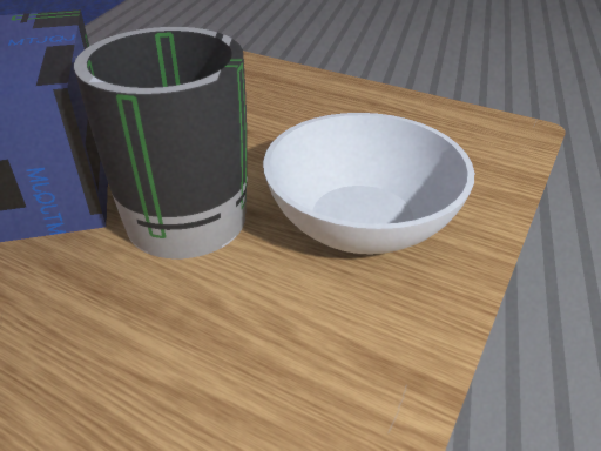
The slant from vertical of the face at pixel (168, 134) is 1°.
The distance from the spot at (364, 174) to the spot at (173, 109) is 0.123 m.
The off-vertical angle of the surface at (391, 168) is 42°.
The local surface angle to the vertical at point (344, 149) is 32°.
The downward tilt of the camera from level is 39°.
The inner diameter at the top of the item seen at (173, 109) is 0.058 m.
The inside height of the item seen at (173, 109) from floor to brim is 0.077 m.
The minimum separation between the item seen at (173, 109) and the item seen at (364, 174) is 0.008 m.
